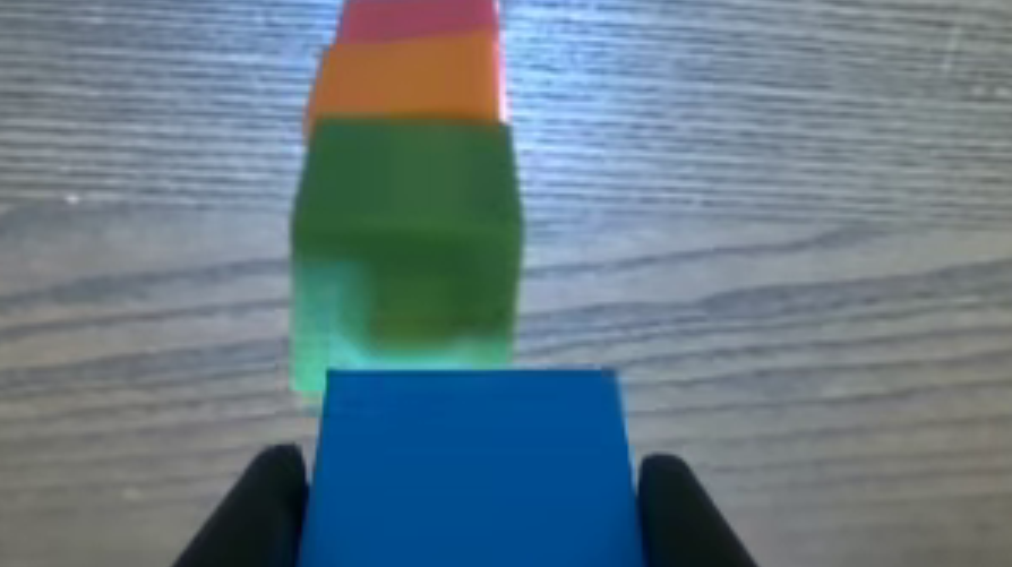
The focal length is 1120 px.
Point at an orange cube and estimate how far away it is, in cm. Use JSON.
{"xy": [436, 79], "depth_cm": 15.1}
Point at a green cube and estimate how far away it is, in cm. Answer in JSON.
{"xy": [405, 232], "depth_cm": 12.9}
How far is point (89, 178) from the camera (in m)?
0.23
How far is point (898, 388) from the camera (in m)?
0.27
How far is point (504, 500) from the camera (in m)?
0.08
